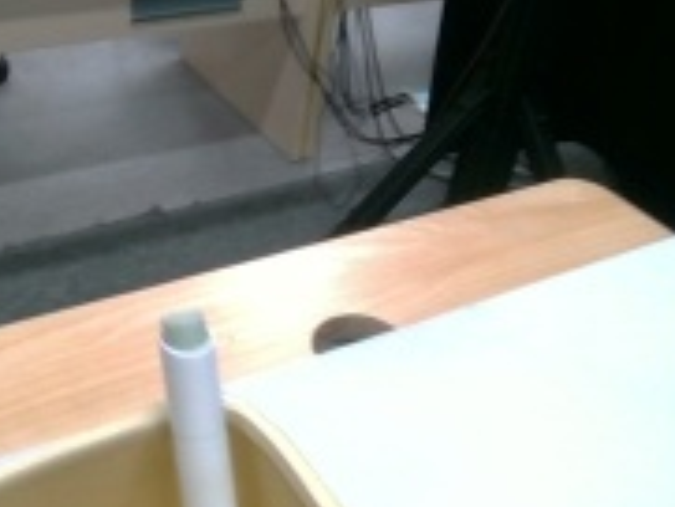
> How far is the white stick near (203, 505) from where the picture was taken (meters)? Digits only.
0.178
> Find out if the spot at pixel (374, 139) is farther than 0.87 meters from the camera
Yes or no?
yes
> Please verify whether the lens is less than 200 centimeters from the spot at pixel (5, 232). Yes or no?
yes
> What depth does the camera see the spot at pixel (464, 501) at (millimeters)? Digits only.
321
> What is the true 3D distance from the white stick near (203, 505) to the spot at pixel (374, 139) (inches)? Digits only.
67.8
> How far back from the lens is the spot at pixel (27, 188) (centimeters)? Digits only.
155.2
